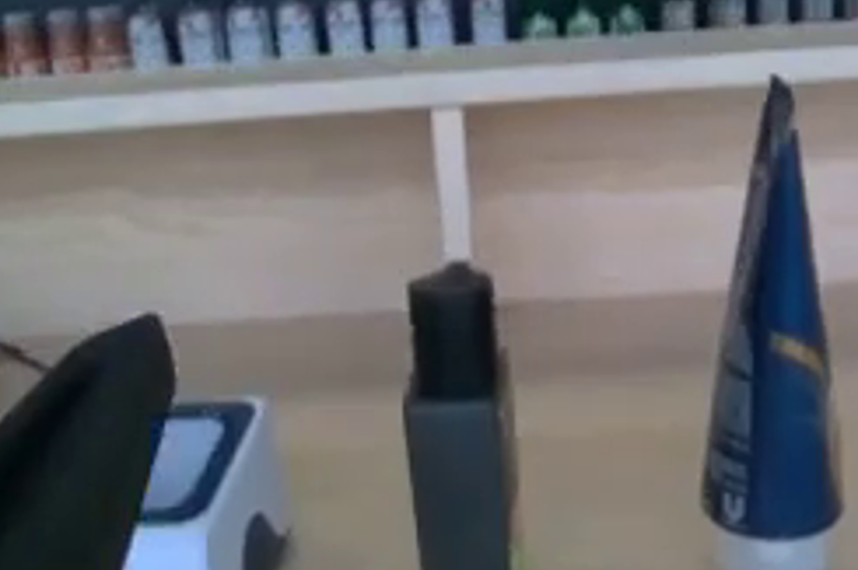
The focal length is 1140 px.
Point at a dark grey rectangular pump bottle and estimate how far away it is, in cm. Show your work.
Location: (460, 480)
Endpoints: (407, 459), (511, 449)
Span in pixels = √((511 − 407)² + (459 − 449)²) = 104 px
Real span ≈ 3.7 cm
Distance = focal length × real span / span in pixels = 1140 × 3.7 / 104 = 40.6 cm
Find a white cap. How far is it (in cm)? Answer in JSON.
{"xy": [775, 564], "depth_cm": 43.8}
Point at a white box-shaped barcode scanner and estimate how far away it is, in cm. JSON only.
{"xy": [211, 522], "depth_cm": 41.6}
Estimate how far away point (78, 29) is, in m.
2.03
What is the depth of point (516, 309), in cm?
78.5
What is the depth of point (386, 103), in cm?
66.0
